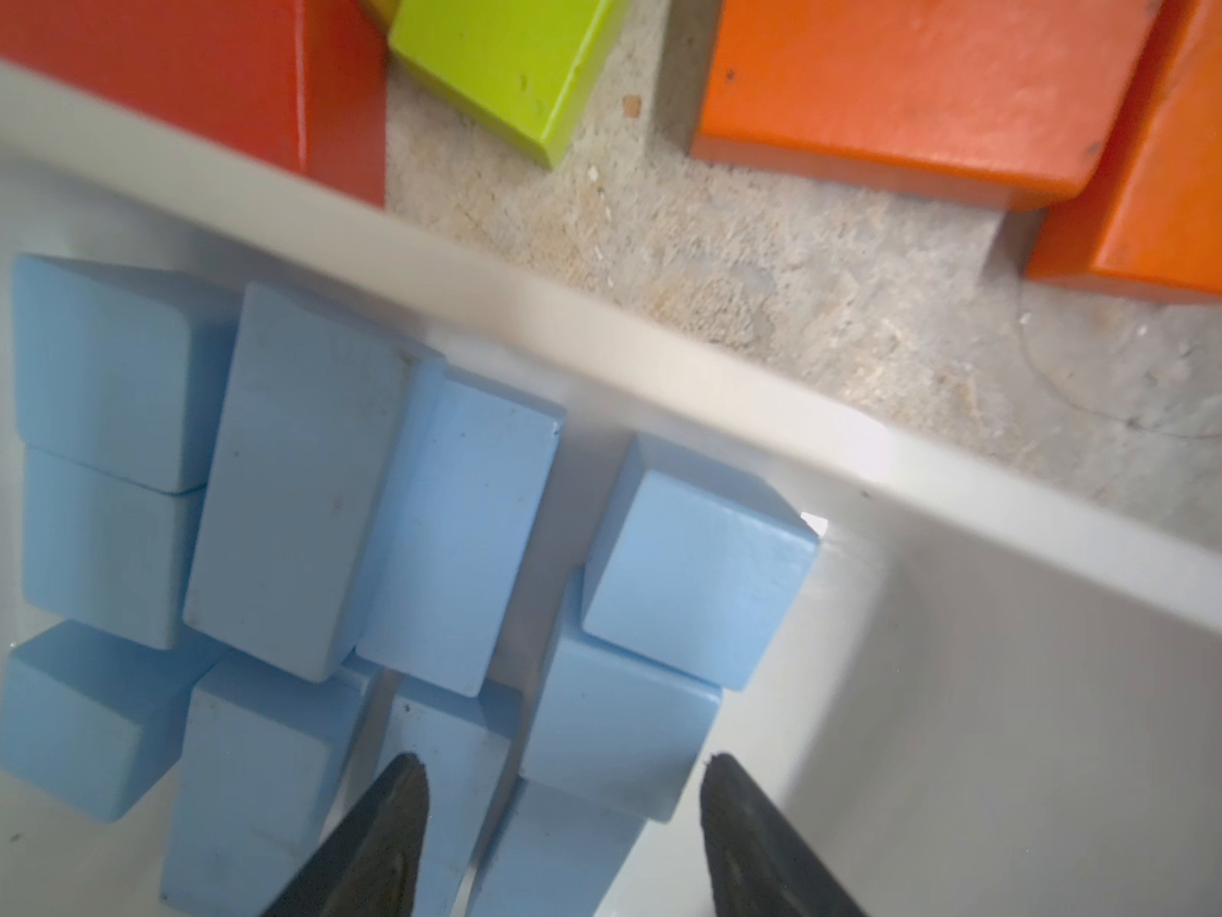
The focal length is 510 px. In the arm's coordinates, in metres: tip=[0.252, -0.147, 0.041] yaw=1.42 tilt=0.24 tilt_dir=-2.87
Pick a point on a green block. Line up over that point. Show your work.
Green block: pixel (513, 59)
Going straight down, the gripper lands at: (568, 758)
Offset right in the picture ≈ -0.009 m
Offset up in the picture ≈ 0.113 m
Picture right, in the arm's axes = (cos(yaw), sin(yaw)) = (cos(1.42), sin(1.42)) = (0.150, 0.989)
Picture up, in the arm's axes = (-sin(yaw), cos(yaw)) = (-0.989, 0.150)
Move = offset right · picture right + offset up · picture up = -0.009 · (0.150, 0.989) + 0.113 · (-0.989, 0.150) = (-0.113, 0.008) m
New position = tip + move = (0.252, -0.147) + (-0.113, 0.008) = (0.139, -0.139) m
Length of the move = √((-0.113)² + 0.008²) = 0.113 m
Lined up before the move (within 0.02 m)? 0.113 ≥ 0.02, so no
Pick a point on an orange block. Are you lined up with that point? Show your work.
Orange block: pixel (956, 100)
Going straight down, the gripper lands at: (568, 758)
Offset right in the picture ≈ 0.060 m
Offset up in the picture ≈ 0.105 m
Picture right, in the arm's axes = (cos(yaw), sin(yaw)) = (cos(1.42), sin(1.42)) = (0.150, 0.989)
Picture up, in the arm's axes = (-sin(yaw), cos(yaw)) = (-0.989, 0.150)
Move = offset right · picture right + offset up · picture up = 0.060 · (0.150, 0.989) + 0.105 · (-0.989, 0.150) = (-0.095, 0.075) m
New position = tip + move = (0.252, -0.147) + (-0.095, 0.075) = (0.157, -0.072) m
Length of the move = √((-0.095)² + 0.075²) = 0.121 m
Lined up (within 0.02 m)? 0.121 ≥ 0.02, so no
